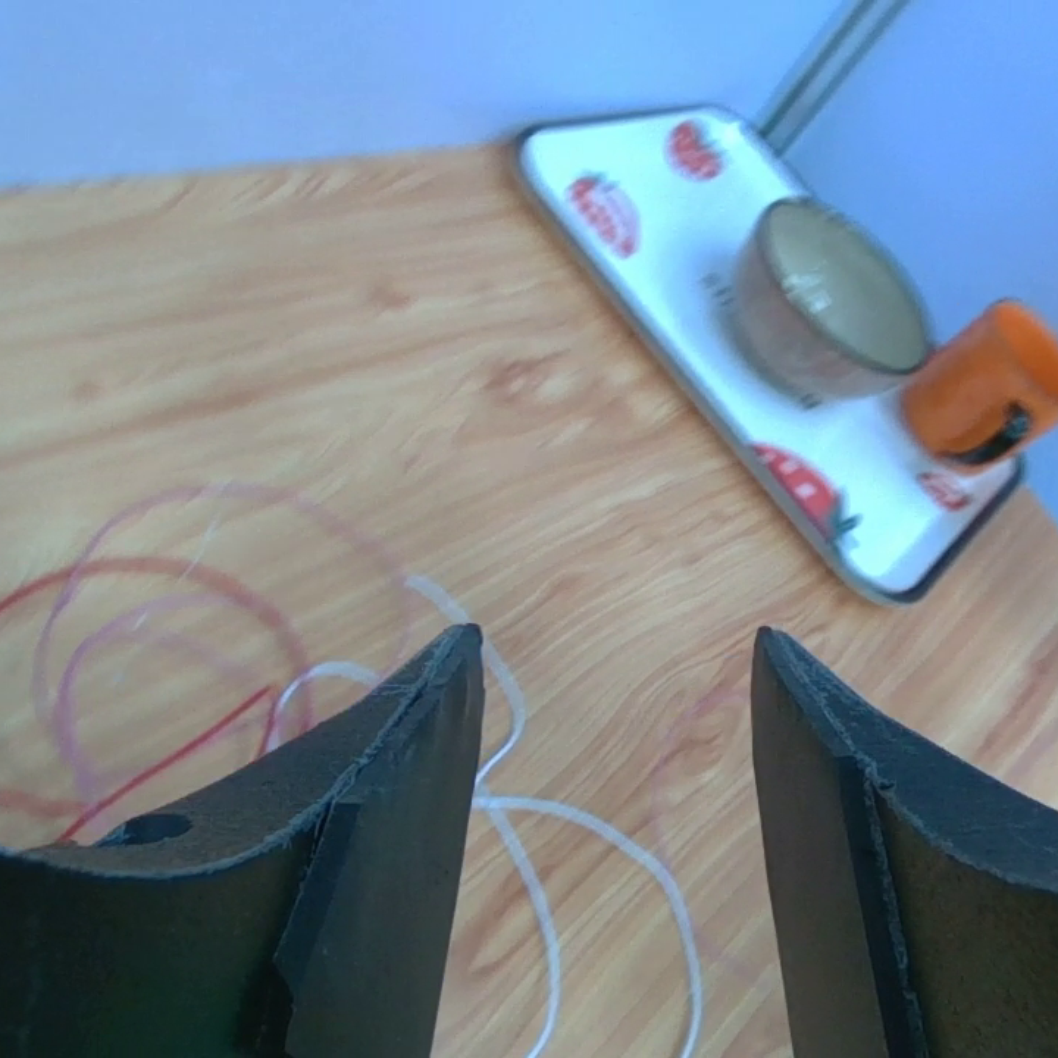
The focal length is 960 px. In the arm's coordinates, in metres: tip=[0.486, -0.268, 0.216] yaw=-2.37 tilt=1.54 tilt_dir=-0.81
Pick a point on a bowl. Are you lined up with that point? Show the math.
Bowl: pixel (830, 297)
Going straight down, the gripper lands at: (294, 953)
Error right in the image ≈ 0.208 m
Error up in the image ≈ 0.370 m
Image right, in the arm's axes = (cos(yaw), sin(yaw)) = (cos(-2.37), sin(-2.37)) = (-0.717, -0.697)
Image up, in the arm's axes = (-sin(yaw), cos(yaw)) = (0.697, -0.717)
Move = error right * image right + error up * image up = 0.208 * (-0.717, -0.697) + 0.370 * (0.697, -0.717) = (0.109, -0.410) m
New position = tip + move = (0.486, -0.268) + (0.109, -0.410) = (0.595, -0.678) m
Length of the move = sqrt(0.109^2 + (-0.410)^2) = 0.424 m
Lined up (within 0.02 m)? 0.424 >= 0.02, so no
